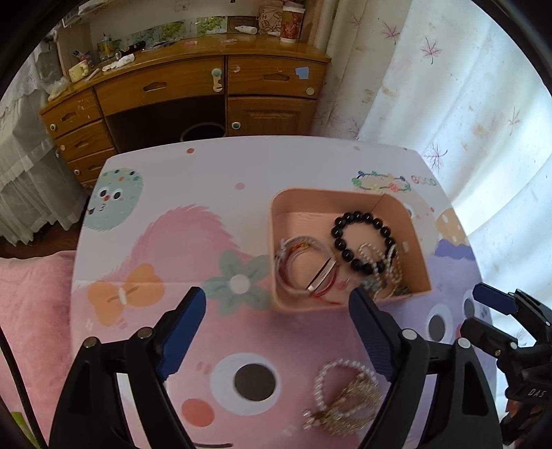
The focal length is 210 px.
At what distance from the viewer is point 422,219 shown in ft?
0.971

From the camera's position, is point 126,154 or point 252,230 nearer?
point 252,230

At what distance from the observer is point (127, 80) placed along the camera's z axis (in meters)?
0.439

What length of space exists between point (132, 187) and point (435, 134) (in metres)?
0.597

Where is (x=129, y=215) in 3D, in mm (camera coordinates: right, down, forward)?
(-195, -26, 237)

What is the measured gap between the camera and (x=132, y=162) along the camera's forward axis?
0.922ft

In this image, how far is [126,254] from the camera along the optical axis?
0.697 feet

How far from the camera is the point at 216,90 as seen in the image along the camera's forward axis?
0.581 metres

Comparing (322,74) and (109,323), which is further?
(322,74)

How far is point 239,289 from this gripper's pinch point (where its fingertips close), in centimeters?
9.4

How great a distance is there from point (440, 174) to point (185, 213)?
1.641ft

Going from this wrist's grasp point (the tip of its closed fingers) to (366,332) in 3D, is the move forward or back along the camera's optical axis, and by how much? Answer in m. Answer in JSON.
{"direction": "back", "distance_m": 0.042}

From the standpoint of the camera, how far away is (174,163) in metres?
0.286

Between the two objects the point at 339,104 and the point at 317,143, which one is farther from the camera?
the point at 339,104

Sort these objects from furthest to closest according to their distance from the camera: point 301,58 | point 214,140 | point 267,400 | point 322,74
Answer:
point 322,74
point 301,58
point 214,140
point 267,400

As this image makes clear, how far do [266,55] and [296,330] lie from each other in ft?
2.368

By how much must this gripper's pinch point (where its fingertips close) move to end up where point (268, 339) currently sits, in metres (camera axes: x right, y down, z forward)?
(-0.006, 0.069, 0.062)

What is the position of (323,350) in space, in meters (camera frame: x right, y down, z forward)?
(0.050, 0.119, 0.192)

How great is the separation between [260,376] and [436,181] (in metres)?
0.484

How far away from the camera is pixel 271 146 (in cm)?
32.4

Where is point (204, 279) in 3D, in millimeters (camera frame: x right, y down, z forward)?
(-75, 48, 214)

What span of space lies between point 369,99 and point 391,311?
479 millimetres

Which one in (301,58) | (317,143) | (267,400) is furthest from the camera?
(301,58)

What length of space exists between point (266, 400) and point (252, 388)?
0.019m

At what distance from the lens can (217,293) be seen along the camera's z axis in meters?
0.209

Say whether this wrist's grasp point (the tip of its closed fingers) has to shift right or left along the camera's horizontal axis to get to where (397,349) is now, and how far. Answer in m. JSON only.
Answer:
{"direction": "right", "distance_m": 0.047}

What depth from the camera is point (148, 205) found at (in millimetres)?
247
